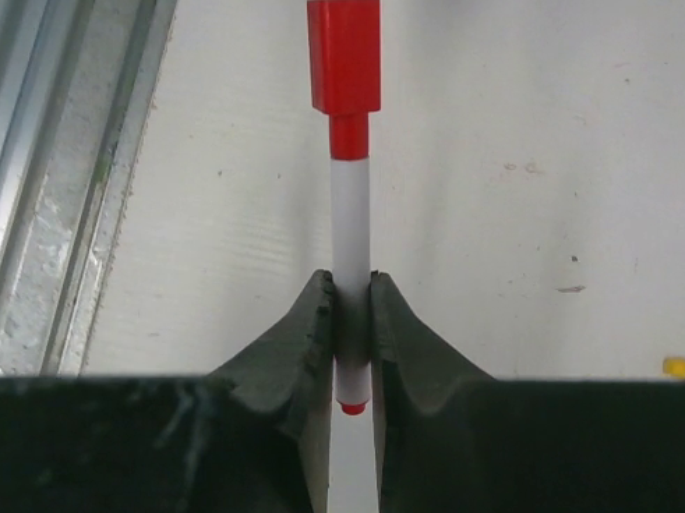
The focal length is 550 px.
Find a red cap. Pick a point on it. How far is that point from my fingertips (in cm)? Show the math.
Where the fingertips would meet: pixel (354, 285), depth ≈ 14.9 cm
Red cap: pixel (343, 25), depth ≈ 10.9 cm
Forward = object depth - fingertip depth = 10.9 - 14.9 = -4.0 cm
Right of the fingertips ≈ -0.2 cm
Down from the fingertips ≈ -5.7 cm
Total distance = √(forward² + right² + down²) = √((-4.0)² + (-0.2)² + (-5.7)²) = 7.0 cm
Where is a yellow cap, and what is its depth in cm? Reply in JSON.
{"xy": [674, 367], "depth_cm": 28.5}
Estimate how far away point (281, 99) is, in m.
0.28
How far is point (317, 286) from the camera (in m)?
0.13
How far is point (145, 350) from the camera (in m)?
0.25
